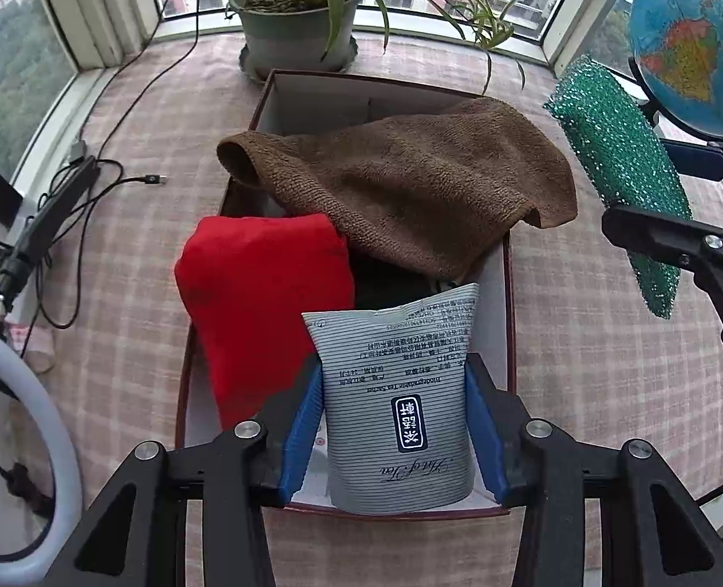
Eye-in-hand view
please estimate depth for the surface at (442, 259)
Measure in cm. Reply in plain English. From the lens, the surface at (442, 259) is about 23.6 cm away.
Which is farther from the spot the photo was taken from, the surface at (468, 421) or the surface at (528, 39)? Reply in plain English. In terms of distance to the camera, between the surface at (468, 421) and the surface at (528, 39) the larger belongs to the surface at (528, 39).
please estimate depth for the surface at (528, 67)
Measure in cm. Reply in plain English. Looking through the camera, the surface at (528, 67) is about 41.1 cm away.
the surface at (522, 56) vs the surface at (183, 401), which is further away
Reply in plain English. Looking at the surface at (522, 56) and the surface at (183, 401), the one further back is the surface at (522, 56).
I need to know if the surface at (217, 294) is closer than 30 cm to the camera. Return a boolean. True
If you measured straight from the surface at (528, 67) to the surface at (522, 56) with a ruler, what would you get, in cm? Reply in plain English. The distance of the surface at (528, 67) from the surface at (522, 56) is about 2.1 cm.
